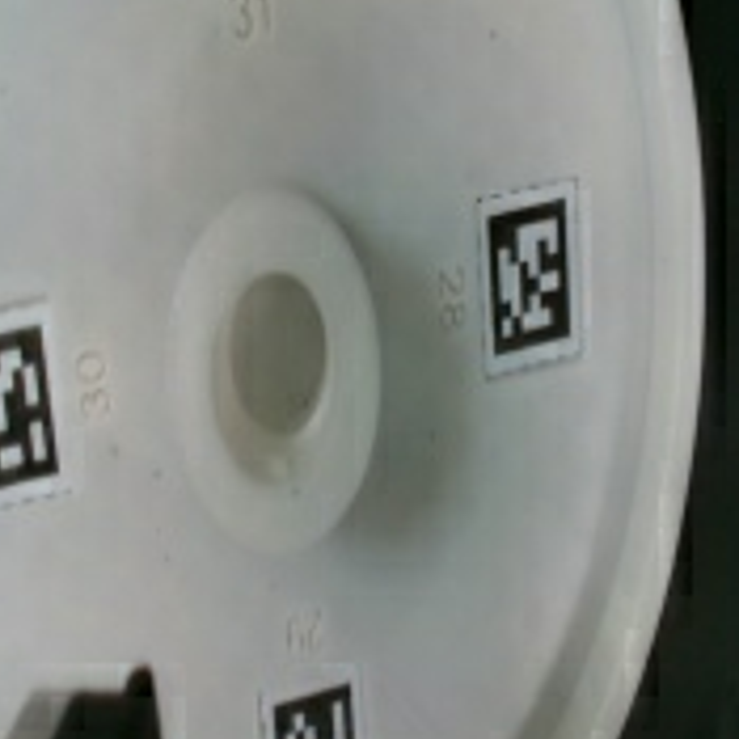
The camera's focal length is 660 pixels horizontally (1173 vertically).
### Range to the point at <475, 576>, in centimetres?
17.3 cm.

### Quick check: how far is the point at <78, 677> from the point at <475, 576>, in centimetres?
9.8 cm.

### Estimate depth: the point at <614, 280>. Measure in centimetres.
16.8 cm.

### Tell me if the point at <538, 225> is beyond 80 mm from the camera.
Yep.

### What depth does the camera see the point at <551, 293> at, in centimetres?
16.7 cm.

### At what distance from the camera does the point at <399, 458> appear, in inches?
6.6 in.

